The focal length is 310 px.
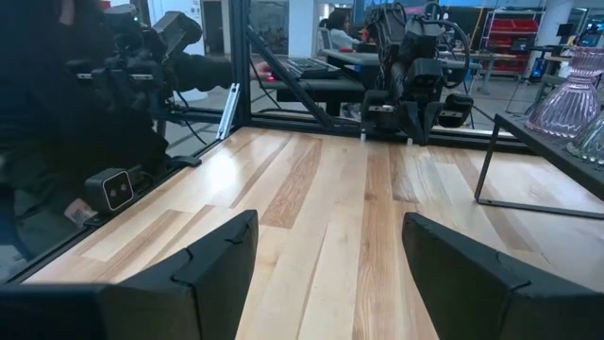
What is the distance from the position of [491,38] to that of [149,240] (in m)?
5.351

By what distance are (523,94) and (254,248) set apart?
16.670ft

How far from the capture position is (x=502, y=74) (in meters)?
4.515

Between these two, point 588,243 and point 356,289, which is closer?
point 356,289

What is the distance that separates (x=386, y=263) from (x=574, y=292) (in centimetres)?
30.0

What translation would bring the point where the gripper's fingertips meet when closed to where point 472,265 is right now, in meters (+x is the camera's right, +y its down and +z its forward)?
(0.028, 0.003, -0.039)

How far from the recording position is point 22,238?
1.169 feet

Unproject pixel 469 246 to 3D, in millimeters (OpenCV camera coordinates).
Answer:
(43, 19, 78)

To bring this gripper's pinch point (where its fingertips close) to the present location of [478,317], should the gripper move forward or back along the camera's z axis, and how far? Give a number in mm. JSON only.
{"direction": "back", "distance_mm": 41}

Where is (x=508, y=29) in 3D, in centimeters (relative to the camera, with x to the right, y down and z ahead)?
(290.0, -200.6, 430.5)

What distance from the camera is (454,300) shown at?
0.077 m

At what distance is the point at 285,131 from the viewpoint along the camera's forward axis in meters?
0.768

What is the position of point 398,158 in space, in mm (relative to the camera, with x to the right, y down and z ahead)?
(198, -28, 634)

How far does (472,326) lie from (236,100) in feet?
2.388

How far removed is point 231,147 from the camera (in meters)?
0.650

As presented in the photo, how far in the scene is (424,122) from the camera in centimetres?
51.4

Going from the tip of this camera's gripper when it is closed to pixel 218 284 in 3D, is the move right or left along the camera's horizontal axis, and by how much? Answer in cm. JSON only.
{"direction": "left", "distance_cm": 3.0}

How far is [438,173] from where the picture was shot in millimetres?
572

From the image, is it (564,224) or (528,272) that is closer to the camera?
(528,272)

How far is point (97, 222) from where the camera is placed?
38.5cm

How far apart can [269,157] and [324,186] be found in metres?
0.157

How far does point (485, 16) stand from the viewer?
4.309 metres

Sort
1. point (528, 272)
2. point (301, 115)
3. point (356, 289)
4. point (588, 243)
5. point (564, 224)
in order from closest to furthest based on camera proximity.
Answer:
point (528, 272), point (356, 289), point (588, 243), point (564, 224), point (301, 115)

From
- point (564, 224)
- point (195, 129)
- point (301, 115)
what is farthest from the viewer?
point (301, 115)

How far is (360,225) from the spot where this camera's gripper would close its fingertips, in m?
0.314

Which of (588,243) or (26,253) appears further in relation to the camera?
(588,243)

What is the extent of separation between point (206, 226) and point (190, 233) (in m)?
0.023
